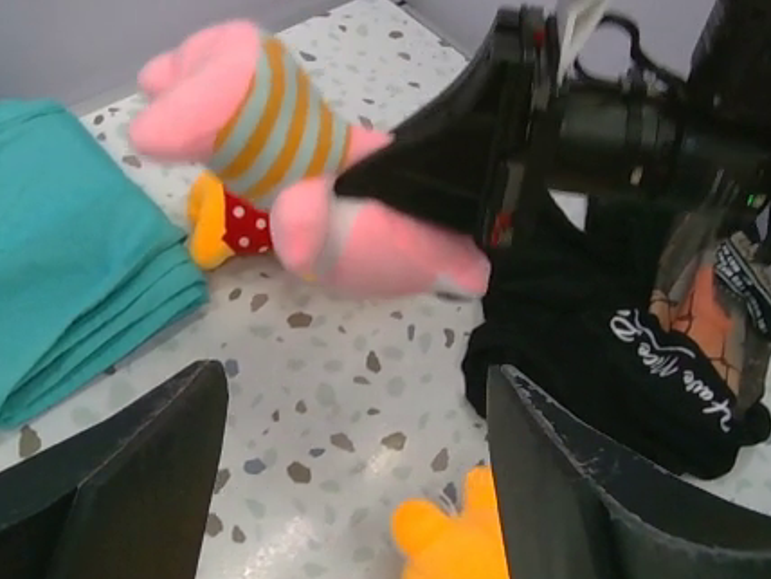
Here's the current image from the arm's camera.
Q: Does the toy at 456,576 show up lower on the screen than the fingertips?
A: yes
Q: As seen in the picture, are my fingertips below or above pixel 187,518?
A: above
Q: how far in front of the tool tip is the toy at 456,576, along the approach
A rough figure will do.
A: roughly 6 cm
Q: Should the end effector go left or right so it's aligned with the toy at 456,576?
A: right
